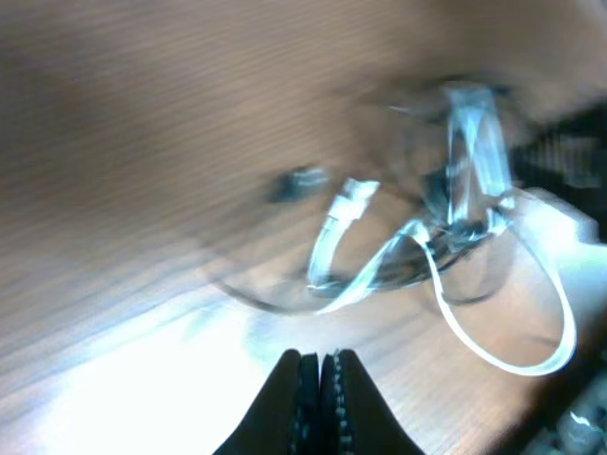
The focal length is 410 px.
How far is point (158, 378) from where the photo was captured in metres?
0.210

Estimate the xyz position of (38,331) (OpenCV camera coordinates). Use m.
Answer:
(-0.121, 0.048, 0.190)

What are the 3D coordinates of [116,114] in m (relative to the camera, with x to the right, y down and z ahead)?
(-0.093, -0.056, 0.208)

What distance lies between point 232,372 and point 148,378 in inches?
1.66

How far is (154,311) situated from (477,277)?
223 mm

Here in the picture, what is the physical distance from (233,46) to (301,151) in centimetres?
7.0

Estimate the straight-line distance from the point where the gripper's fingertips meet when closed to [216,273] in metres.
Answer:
0.138

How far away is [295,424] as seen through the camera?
2.72 inches

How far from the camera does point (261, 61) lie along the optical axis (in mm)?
240

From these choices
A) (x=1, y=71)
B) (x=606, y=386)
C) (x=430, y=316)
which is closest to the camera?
(x=1, y=71)

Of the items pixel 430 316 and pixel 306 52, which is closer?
pixel 306 52

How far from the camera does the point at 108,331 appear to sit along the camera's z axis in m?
0.202

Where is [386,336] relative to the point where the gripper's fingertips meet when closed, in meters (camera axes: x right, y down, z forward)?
(0.051, 0.037, 0.170)

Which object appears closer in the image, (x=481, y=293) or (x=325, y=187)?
(x=325, y=187)

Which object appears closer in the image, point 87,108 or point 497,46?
point 87,108

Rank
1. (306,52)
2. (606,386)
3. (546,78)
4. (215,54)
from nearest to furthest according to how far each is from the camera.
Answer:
(215,54), (306,52), (606,386), (546,78)

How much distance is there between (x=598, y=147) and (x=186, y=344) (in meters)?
0.222

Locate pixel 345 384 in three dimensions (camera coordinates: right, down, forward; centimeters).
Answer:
(0.8, 2.8, 7.4)

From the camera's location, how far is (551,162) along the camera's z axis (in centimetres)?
21.3

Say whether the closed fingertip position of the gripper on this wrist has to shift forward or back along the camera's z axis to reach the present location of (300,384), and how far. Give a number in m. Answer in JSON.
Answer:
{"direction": "back", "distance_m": 0.018}

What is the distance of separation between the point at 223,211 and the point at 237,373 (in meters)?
0.089

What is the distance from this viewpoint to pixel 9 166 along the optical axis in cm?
18.9

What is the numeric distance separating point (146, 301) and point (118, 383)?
1.61 inches

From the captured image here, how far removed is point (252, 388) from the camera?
0.750ft

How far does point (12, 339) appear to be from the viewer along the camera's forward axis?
0.612 ft

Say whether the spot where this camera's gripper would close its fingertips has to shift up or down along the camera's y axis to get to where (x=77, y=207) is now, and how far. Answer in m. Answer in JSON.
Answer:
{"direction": "up", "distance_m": 0.043}

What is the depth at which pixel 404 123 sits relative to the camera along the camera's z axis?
0.916ft
